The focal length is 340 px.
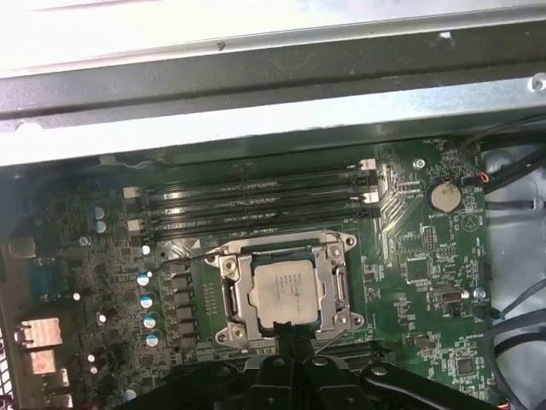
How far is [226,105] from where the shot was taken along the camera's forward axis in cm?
7.6

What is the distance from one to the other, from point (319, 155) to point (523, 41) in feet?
0.501

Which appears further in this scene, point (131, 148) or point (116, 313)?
point (116, 313)

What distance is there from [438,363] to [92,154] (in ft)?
0.853

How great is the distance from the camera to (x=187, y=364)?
235mm

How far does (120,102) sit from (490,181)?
249mm

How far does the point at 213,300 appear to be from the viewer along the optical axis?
9.13 inches

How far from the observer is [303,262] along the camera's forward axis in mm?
224

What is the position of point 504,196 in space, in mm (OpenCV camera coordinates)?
(173, -10, 249)

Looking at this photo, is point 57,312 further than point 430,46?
Yes

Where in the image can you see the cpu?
(286,293)

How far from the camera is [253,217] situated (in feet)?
0.747

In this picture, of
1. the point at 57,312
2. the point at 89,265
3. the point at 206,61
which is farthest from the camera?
the point at 89,265

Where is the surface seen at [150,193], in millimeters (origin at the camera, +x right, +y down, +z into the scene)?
(-81, -10, 222)

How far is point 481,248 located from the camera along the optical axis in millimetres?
235

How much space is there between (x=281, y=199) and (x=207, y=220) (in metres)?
0.051

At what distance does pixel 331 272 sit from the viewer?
0.226 meters

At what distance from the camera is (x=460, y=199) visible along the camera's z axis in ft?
0.747
